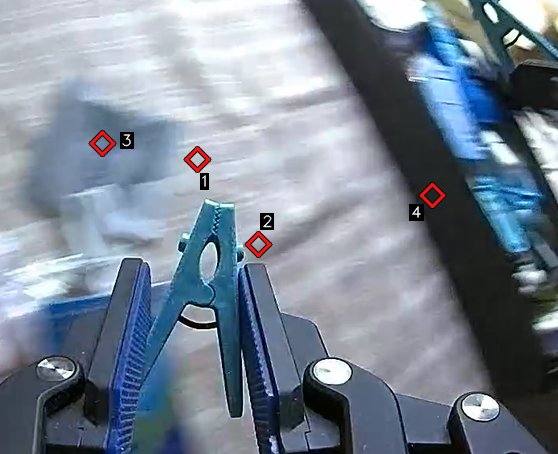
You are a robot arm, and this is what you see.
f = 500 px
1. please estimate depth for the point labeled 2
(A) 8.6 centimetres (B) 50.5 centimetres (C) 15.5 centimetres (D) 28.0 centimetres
(D) 28.0 centimetres
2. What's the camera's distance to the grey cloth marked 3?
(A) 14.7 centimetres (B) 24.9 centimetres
(B) 24.9 centimetres
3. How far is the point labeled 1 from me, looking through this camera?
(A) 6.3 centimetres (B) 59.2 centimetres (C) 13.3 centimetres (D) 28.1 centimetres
(D) 28.1 centimetres
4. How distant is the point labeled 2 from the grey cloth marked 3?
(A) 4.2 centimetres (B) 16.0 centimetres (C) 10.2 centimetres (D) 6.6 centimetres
(C) 10.2 centimetres
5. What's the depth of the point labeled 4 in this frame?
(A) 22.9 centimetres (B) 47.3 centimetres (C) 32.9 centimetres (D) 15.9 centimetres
(C) 32.9 centimetres
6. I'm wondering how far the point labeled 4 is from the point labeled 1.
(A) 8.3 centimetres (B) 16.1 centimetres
(B) 16.1 centimetres
